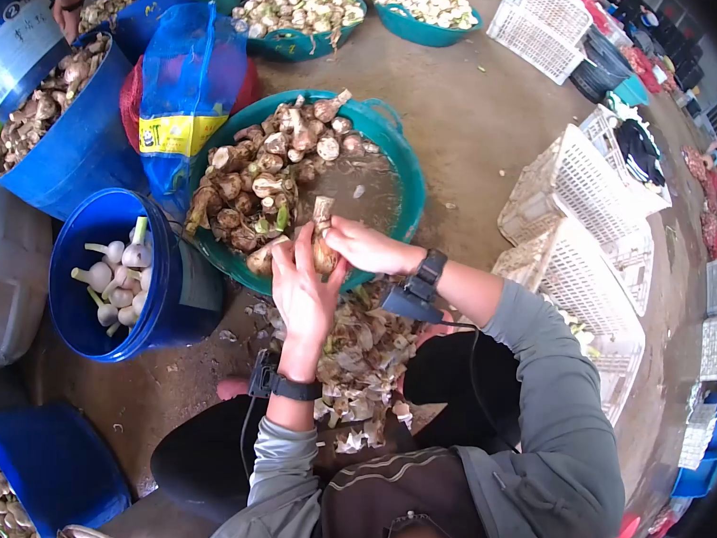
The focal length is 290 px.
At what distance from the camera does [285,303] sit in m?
0.34

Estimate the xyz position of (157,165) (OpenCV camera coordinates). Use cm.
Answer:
(-53.8, -28.6, 62.0)

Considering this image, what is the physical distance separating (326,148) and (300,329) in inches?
19.83

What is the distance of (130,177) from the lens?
59.2 centimetres

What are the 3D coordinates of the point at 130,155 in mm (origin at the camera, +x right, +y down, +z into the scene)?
(-602, -309, 562)

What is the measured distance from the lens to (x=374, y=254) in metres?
0.33

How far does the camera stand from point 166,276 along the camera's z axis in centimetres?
37.6

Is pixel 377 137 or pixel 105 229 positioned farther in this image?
pixel 377 137

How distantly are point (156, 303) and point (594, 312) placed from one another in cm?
112.4

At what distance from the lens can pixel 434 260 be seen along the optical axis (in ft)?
1.05

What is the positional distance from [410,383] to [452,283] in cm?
43.1

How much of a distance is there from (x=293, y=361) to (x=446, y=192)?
74.6 centimetres

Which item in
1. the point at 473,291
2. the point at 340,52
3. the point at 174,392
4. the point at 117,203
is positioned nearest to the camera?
the point at 473,291

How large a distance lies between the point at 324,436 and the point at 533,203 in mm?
819

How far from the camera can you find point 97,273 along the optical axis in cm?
42.8

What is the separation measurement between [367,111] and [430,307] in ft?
1.92

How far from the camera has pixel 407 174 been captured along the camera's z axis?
675 millimetres

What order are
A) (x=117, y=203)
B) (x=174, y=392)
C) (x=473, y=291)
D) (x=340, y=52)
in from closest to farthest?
(x=473, y=291)
(x=117, y=203)
(x=174, y=392)
(x=340, y=52)

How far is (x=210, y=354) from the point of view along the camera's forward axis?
0.68 metres

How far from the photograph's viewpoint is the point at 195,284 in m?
0.51

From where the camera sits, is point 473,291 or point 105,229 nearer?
point 473,291

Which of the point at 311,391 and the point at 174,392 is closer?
the point at 311,391

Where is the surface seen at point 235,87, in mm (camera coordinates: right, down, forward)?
(-300, -468, 591)
